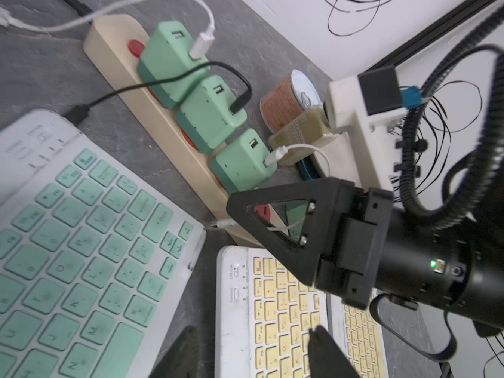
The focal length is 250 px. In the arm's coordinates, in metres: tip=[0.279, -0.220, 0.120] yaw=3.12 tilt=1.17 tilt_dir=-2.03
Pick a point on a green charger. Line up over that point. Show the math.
Green charger: at (209, 122)
Going straight down, the gripper lands at: (137, 339)
Offset right in the image ~ 0.001 m
Offset up in the image ~ 0.137 m
Image right, in the arm's axes = (cos(yaw), sin(yaw)) = (cos(3.12), sin(3.12)) = (-1.000, 0.022)
Image up, in the arm's axes = (-sin(yaw), cos(yaw)) = (-0.022, -1.000)
Move = offset right * image right + offset up * image up = 0.001 * (-1.000, 0.022) + 0.137 * (-0.022, -1.000) = (-0.004, -0.137) m
Goal = tip + move = (0.279, -0.220) + (-0.004, -0.137) = (0.275, -0.357) m
Distance to move = sqrt((-0.004)**2 + (-0.137)**2) = 0.137 m
Lined up to begin with (within 0.02 m)? 0.137 >= 0.02, so no
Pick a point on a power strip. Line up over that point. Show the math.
Power strip: at (114, 29)
Going straight down, the gripper lands at: (137, 339)
Offset right in the image ~ -0.075 m
Offset up in the image ~ 0.203 m
Image right, in the arm's axes = (cos(yaw), sin(yaw)) = (cos(3.12), sin(3.12)) = (-1.000, 0.022)
Image up, in the arm's axes = (-sin(yaw), cos(yaw)) = (-0.022, -1.000)
Move = offset right * image right + offset up * image up = -0.075 * (-1.000, 0.022) + 0.203 * (-0.022, -1.000) = (0.071, -0.205) m
Goal = tip + move = (0.279, -0.220) + (0.071, -0.205) = (0.350, -0.425) m
Distance to move = sqrt(0.071**2 + (-0.205)**2) = 0.217 m
Lined up to begin with (within 0.02 m)? 0.217 >= 0.02, so no
